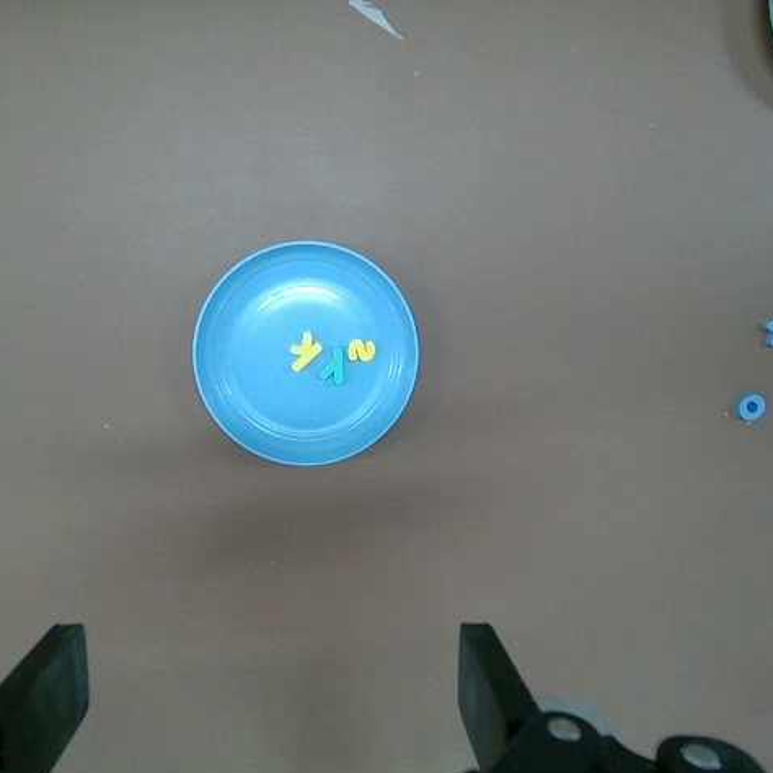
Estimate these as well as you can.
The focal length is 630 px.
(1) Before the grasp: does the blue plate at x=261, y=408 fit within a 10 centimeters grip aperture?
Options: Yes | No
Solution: No
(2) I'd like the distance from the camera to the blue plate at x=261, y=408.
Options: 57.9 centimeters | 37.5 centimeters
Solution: 57.9 centimeters
